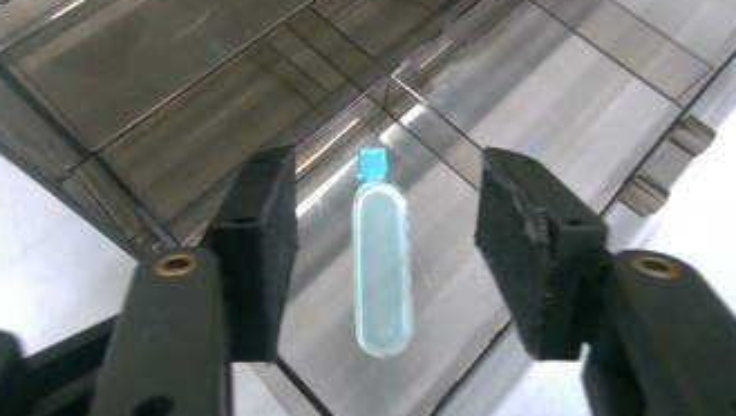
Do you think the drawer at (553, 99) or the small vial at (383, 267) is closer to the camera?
The small vial
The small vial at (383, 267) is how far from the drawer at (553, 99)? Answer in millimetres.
118mm
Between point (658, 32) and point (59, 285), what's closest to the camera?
Point (59, 285)
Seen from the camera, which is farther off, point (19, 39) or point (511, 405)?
Point (511, 405)
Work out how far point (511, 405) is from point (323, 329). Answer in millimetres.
62mm
